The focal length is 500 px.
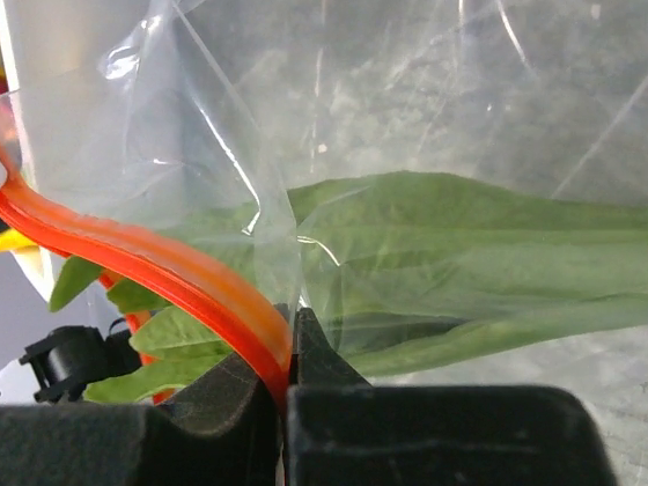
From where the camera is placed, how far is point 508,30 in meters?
0.234

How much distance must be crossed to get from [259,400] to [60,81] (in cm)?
34.8

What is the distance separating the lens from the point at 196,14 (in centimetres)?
41.4

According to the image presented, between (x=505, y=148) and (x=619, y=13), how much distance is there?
7.1cm

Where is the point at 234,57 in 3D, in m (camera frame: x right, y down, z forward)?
(-0.070, -0.144, 0.390)

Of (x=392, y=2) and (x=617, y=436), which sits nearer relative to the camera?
(x=617, y=436)

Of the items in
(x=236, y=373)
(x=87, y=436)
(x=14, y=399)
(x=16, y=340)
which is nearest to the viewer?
(x=87, y=436)

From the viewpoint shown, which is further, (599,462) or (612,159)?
(612,159)

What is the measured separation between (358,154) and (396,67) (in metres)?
0.058

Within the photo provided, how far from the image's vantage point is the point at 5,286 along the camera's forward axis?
0.748m

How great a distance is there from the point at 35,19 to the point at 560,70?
32.7cm

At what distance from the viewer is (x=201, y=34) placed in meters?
0.413

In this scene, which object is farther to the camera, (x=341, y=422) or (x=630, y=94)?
(x=630, y=94)

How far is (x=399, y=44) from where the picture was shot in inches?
10.96

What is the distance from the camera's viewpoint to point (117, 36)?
0.388 meters

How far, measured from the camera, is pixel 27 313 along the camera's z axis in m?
0.787

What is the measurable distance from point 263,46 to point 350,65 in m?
0.087

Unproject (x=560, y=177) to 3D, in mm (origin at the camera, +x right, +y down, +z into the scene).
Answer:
(108, -30, 232)

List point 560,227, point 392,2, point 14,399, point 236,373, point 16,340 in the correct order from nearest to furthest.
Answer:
point 236,373 < point 560,227 < point 392,2 < point 14,399 < point 16,340

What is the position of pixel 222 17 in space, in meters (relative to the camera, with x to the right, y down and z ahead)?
(-0.079, -0.175, 0.390)

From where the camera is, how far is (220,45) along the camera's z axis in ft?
1.310

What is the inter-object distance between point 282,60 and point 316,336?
281 mm

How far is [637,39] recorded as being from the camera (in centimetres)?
19.9
